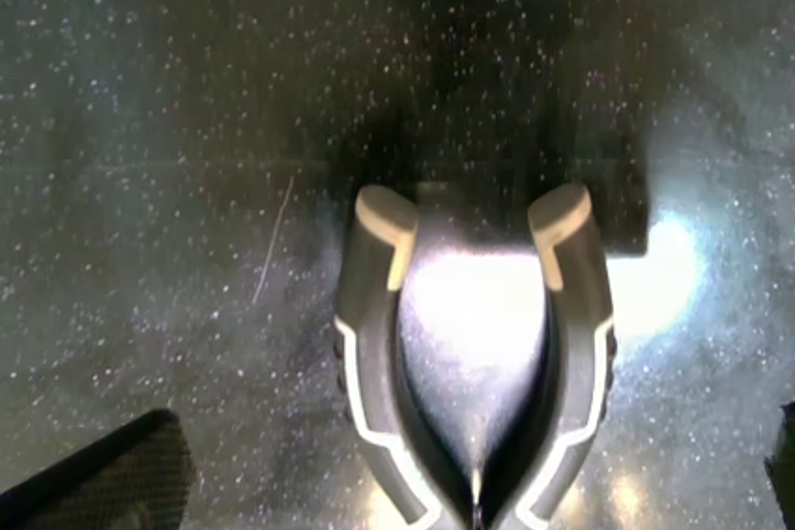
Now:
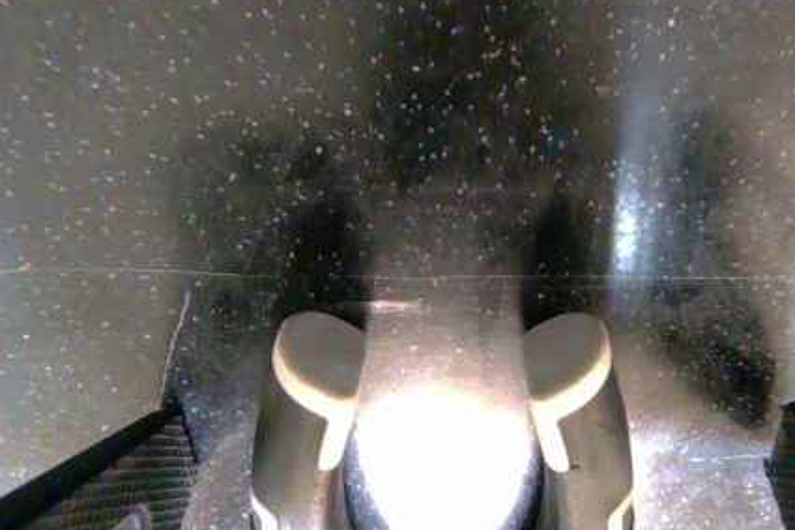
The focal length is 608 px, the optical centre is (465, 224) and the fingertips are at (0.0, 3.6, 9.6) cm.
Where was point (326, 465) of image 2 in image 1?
[392, 286]
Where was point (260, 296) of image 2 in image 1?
[342, 179]
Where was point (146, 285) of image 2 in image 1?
[264, 172]
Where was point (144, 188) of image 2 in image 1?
[267, 99]
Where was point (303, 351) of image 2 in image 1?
[376, 201]
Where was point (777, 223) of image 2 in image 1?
[709, 118]
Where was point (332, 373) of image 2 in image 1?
[397, 215]
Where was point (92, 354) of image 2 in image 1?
[222, 228]
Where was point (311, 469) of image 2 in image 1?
[382, 290]
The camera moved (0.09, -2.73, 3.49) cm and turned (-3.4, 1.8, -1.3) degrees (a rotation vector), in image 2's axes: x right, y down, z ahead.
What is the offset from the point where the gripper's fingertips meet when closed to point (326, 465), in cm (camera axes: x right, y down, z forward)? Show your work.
Match in image 1: (392, 286)
Lens distortion: small
Corrected for the turn = (392, 286) rotated by (3.4, -1.8, 1.3) degrees = (372, 248)
Disparity in y = 248 - 465 = -217 px
Pixels from centre = 248 - 224 = 24 px
Depth = (focal length * move down - pixels from centre * move ahead) / disparity = (608 * (-2.73) - 24 * 3.49) / (-217) = (-1659.84 - 83.76) / (-217) = -1743.6 / (-217) = 8.0 cm
Right of the camera = (x - centre x) * depth / focal length = (326 - 465) * 8.0 / 608 = -1.8 cm
Down from the camera = (y - centre y) * depth / focal length = (465 - 224) * 8.0 / 608 = 3.2 cm
Offset = (right, down, depth) - fingertips = (-1.8, 3.2, 8.0) - (0.0, 3.6, 9.6) = (-1.8, -0.4, -1.6) cm
If I closed now, would that point be between the fingertips? maybe
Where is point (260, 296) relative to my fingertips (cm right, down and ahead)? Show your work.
Match in image 1: (342, 179)
Lens distortion: small
Corrected for the turn = (342, 179) rotated by (3.4, -1.8, 1.3) degrees = (323, 139)
Disparity in y = 139 - 296 = -157 px
Pixels from centre = 139 - 224 = -85 px
Depth = (focal length * move down - pixels from centre * move ahead) / disparity = (608 * (-2.73) - (-85) * 3.49) / (-157) = (-1659.84 - (-296.65)) / (-157) = -1363.19 / (-157) = 8.7 cm
Right of the camera = (x - centre x) * depth / focal length = (260 - 465) * 8.7 / 608 = -2.9 cm
Down from the camera = (y - centre y) * depth / focal length = (296 - 224) * 8.7 / 608 = 1.0 cm
Offset = (right, down, depth) - fingertips = (-2.9, 1.0, 8.7) - (0.0, 3.6, 9.6) = (-2.9, -2.6, -0.9) cm
If I closed now, would that point be between the fingertips? no
